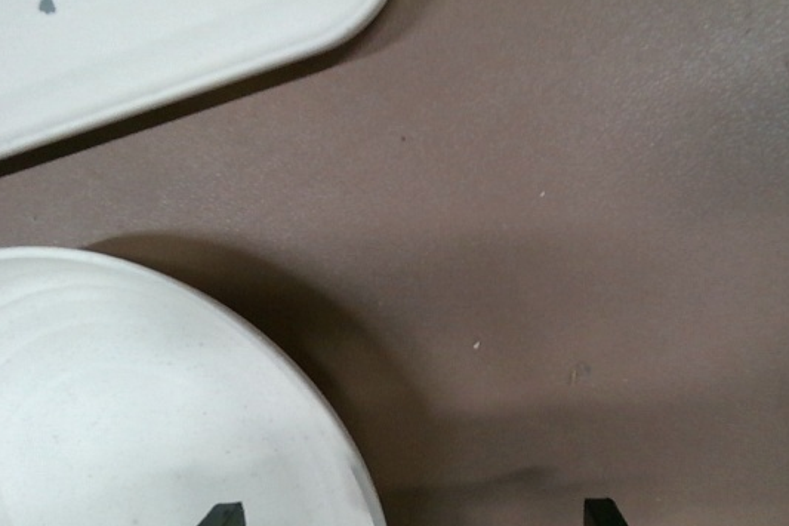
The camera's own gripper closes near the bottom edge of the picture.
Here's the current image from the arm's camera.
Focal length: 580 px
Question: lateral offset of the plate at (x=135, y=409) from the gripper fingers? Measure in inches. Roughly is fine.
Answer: left by 4

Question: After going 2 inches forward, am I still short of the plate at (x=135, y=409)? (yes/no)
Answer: No

